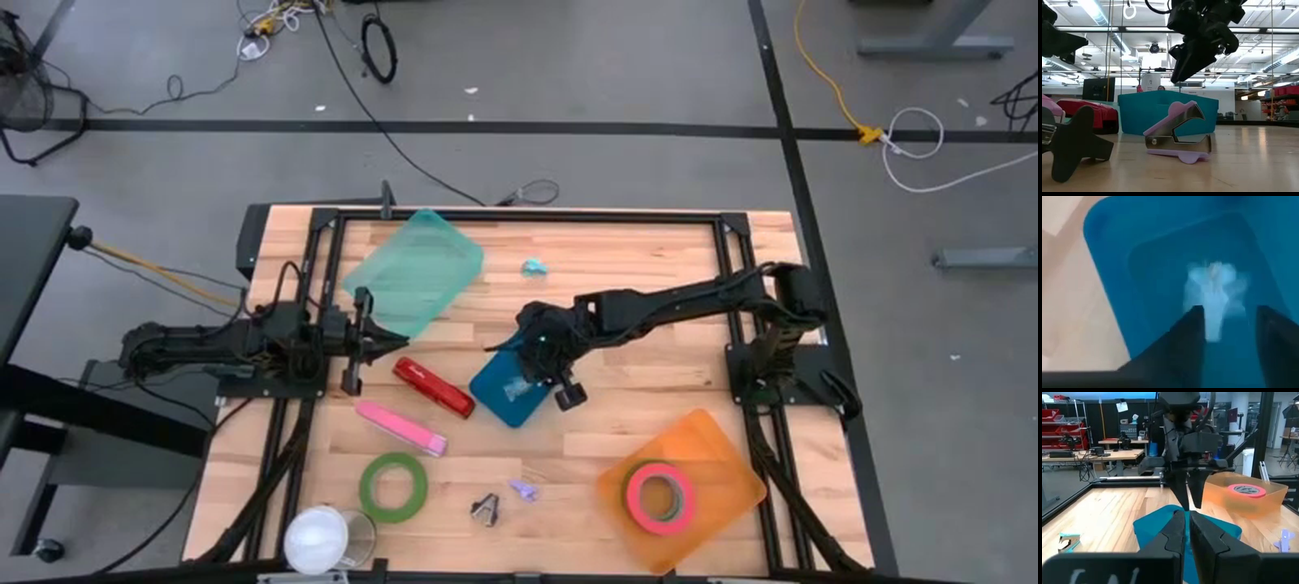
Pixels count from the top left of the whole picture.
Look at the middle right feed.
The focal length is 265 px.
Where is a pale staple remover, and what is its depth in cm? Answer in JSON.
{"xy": [1213, 292], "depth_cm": 20.8}
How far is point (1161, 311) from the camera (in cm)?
20.0
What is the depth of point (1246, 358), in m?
0.20
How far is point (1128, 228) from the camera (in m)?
0.18
